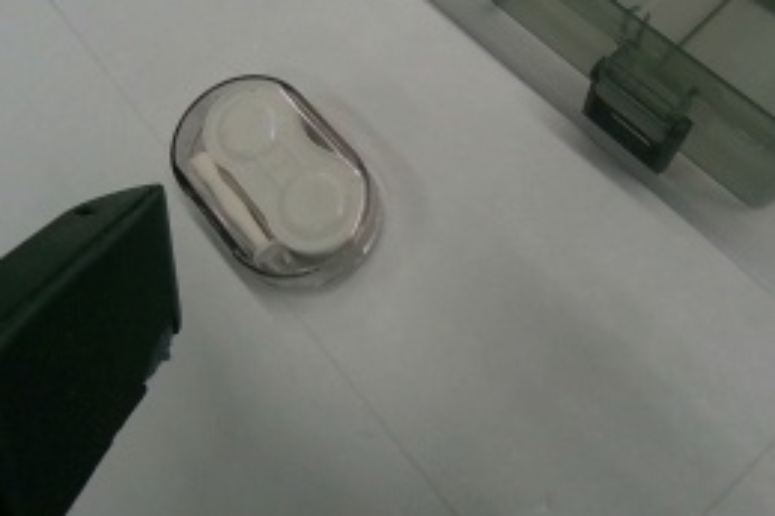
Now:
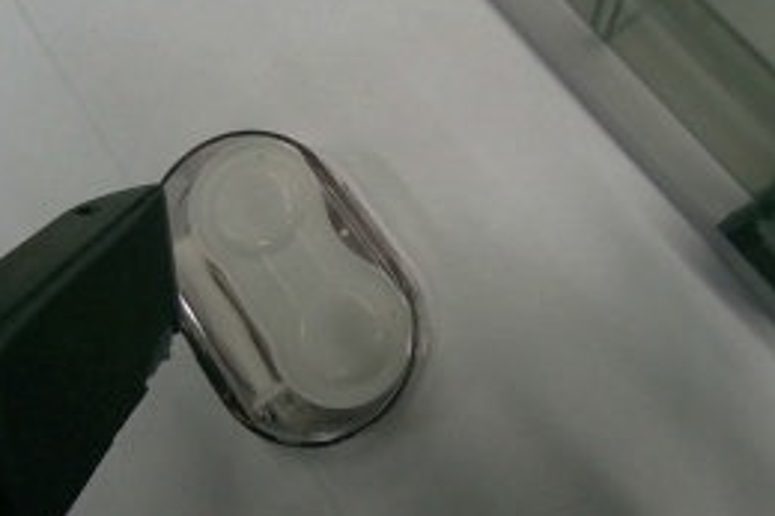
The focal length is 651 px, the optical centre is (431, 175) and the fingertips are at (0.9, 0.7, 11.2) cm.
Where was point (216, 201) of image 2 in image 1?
[222, 125]
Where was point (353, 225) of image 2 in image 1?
[321, 131]
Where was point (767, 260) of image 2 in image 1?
[613, 124]
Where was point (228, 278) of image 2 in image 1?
[233, 176]
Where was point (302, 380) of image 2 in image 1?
[288, 236]
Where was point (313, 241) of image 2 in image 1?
[293, 144]
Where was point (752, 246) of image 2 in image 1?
[603, 115]
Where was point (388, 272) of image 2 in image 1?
[348, 158]
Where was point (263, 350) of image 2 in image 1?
[259, 220]
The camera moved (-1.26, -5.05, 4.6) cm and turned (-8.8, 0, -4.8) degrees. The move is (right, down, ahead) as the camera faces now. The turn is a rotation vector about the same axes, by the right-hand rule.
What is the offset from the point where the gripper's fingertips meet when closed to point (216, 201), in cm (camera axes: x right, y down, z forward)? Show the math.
In image 1: (222, 125)
Lens distortion: small
Without the rotation = (222, 125) rotated by (8.8, 0, 4.8) degrees = (226, 5)
Parallax in y = 5 - 201 = -196 px
Pixels from centre = 5 - 175 = -170 px
Depth = (focal length * move down - pixels from centre * move ahead) / parallax = (651 * (-5.05) - (-170) * 4.6) / (-196) = (-3287.55 - (-782)) / (-196) = -2505.55 / (-196) = 12.8 cm
Right of the camera = (x - centre x) * depth / focal length = (216 - 431) * 12.8 / 651 = -4.2 cm
Down from the camera = (y - centre y) * depth / focal length = (201 - 175) * 12.8 / 651 = 0.5 cm
Offset = (right, down, depth) - fingertips = (-4.2, 0.5, 12.8) - (0.9, 0.7, 11.2) = (-5.1, -0.2, 1.6) cm
Is that point where the fingertips would close? no
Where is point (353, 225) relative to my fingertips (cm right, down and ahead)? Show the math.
In image 1: (321, 131)
Lens distortion: small
Without the rotation = (321, 131) rotated by (8.8, 0, 4.8) degrees = (327, 19)
Parallax in y = 19 - 225 = -206 px
Pixels from centre = 19 - 175 = -156 px
Depth = (focal length * move down - pixels from centre * move ahead) / parallax = (651 * (-5.05) - (-156) * 4.6) / (-206) = (-3287.55 - (-717.6)) / (-206) = -2569.95 / (-206) = 12.5 cm
Right of the camera = (x - centre x) * depth / focal length = (353 - 431) * 12.5 / 651 = -1.5 cm
Down from the camera = (y - centre y) * depth / focal length = (225 - 175) * 12.5 / 651 = 1.0 cm
Offset = (right, down, depth) - fingertips = (-1.5, 1.0, 12.5) - (0.9, 0.7, 11.2) = (-2.4, 0.3, 1.3) cm
Is that point where the fingertips would close? maybe
